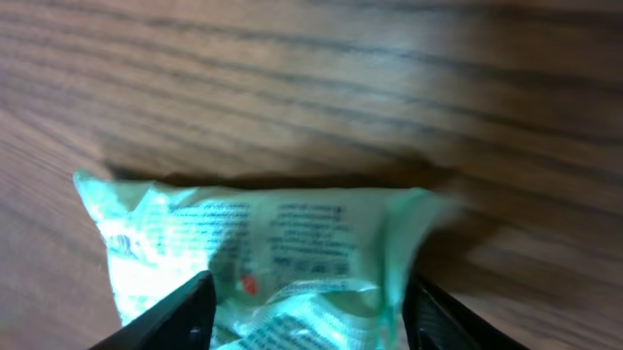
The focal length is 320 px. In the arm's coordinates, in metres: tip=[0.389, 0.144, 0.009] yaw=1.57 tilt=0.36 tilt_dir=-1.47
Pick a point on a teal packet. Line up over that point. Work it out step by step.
Teal packet: pixel (306, 251)
Going straight down, the gripper lands at: (307, 289)
Gap right in the image ~ -0.001 m
Gap up in the image ~ 0.016 m
Image right, in the arm's axes = (cos(yaw), sin(yaw)) = (cos(1.57), sin(1.57)) = (0.001, 1.000)
Image up, in the arm's axes = (-sin(yaw), cos(yaw)) = (-1.000, 0.001)
Move = gap right * image right + gap up * image up = -0.001 * (0.001, 1.000) + 0.016 * (-1.000, 0.001) = (-0.016, -0.001) m
Goal = tip + move = (0.389, 0.144) + (-0.016, -0.001) = (0.373, 0.143) m
Length of the move = sqrt((-0.016)**2 + (-0.001)**2) = 0.016 m
Lined up to begin with (within 0.02 m)? 0.016 < 0.02, so yes
